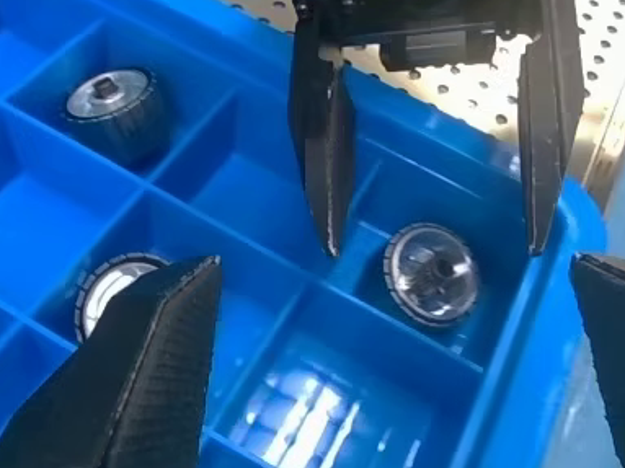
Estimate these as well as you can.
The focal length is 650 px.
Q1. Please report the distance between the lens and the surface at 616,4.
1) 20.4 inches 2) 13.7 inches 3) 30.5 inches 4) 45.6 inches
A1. 2

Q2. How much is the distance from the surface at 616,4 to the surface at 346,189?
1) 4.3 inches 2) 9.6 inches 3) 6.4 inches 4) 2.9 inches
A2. 2

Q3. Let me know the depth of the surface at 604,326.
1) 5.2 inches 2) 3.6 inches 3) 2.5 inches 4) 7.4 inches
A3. 2

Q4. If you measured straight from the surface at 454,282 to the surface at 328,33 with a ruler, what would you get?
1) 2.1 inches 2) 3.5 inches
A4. 2

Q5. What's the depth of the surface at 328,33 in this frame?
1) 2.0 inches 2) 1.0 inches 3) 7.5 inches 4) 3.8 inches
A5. 3

